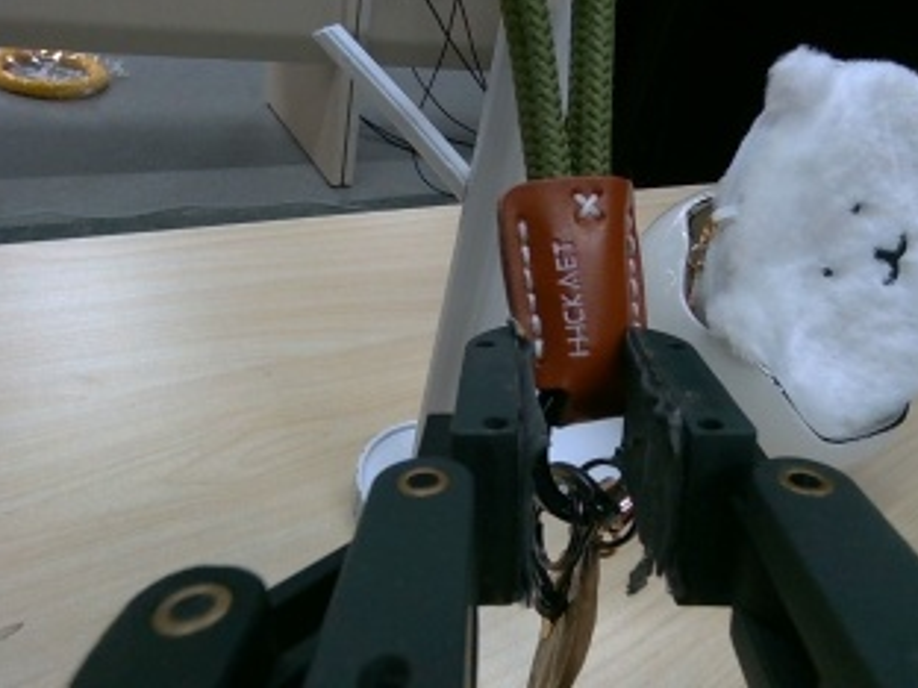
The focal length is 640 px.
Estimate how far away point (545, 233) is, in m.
0.091
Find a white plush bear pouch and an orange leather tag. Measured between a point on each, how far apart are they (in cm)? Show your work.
White plush bear pouch: pixel (854, 201), depth ≈ 24.1 cm
Orange leather tag: pixel (572, 274), depth ≈ 9.2 cm
Gap across the image ≈ 12.6 cm
Depth gap = 24.1 − 9.2 = 14.9 cm
Distance = √(gap across the image² + depth gap²) = √(12.6² + 14.9²) = 19.5 cm
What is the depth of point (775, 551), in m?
0.063
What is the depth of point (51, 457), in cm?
22.8
